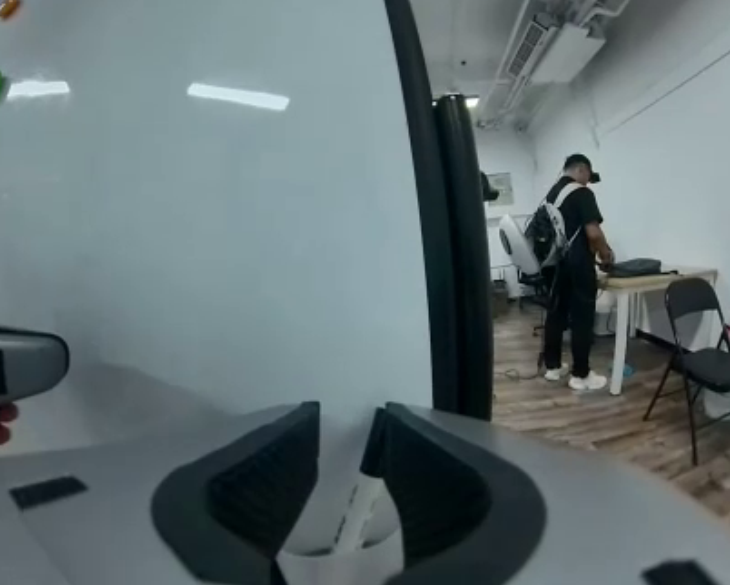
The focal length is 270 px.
measured distance the person at (572, 266) to point (335, 407) = 86.4 in
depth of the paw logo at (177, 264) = not in view
point (160, 66) distance to camera = 4.5 in
